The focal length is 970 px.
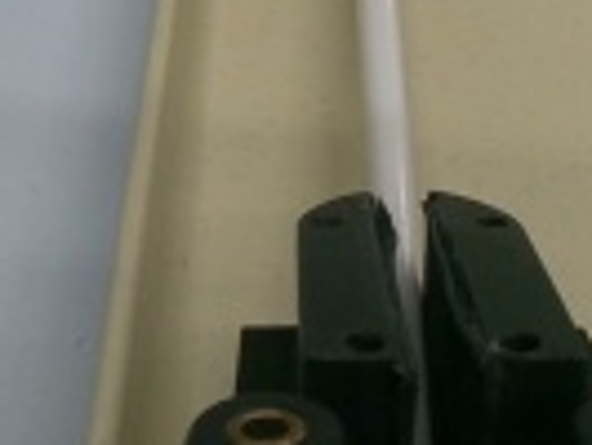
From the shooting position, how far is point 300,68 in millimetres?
149

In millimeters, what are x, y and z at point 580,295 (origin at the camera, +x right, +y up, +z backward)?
(39, -10, -131)

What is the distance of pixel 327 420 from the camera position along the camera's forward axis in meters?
0.07

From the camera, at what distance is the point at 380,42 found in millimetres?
148

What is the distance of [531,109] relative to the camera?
0.15 metres

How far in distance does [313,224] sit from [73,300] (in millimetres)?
39

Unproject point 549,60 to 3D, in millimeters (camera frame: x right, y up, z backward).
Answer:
(42, 27, -161)

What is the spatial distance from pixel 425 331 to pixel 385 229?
0.01 m

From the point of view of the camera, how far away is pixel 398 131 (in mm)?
131

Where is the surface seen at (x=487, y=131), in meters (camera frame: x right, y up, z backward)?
(0.029, 0.014, -0.148)

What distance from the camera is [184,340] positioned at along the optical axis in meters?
0.12

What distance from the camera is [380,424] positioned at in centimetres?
7.6

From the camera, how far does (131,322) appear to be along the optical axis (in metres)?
0.11

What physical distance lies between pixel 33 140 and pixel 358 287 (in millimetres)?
68

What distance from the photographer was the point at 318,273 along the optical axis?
0.09m
